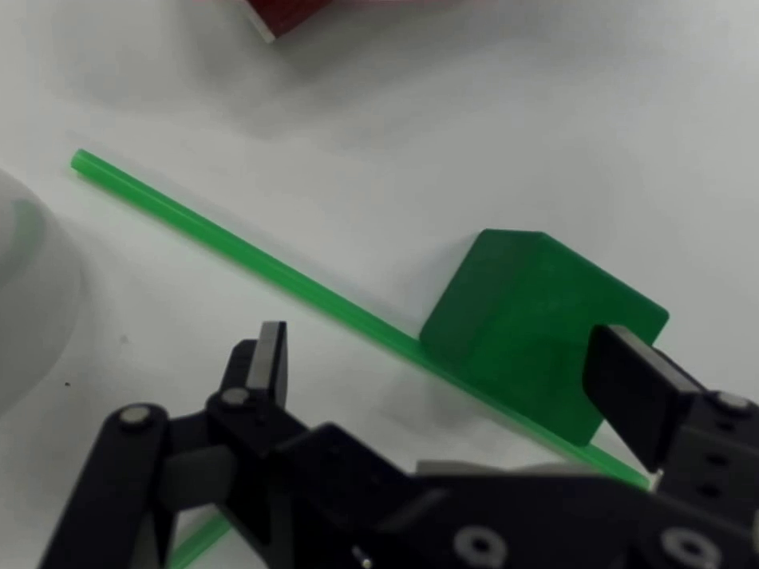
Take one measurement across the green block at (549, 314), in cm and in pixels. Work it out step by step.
True span ≈ 5.0 cm
Edges: (496, 399), (585, 258)
Span in the image = sqrt((585 - 496)^2 + (399 - 258)^2) = 167 px
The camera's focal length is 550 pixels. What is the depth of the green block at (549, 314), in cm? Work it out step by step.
Distance from the camera = focal length * true span / span in the image = 550 * 5.0 / 167 = 16.5 cm
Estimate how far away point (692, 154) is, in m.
0.21
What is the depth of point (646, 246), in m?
0.21
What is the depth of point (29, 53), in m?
0.19
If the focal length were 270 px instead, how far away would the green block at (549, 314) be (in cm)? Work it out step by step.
Distance from the camera = focal length * true span / span in the image = 270 * 5.0 / 167 = 8.1 cm
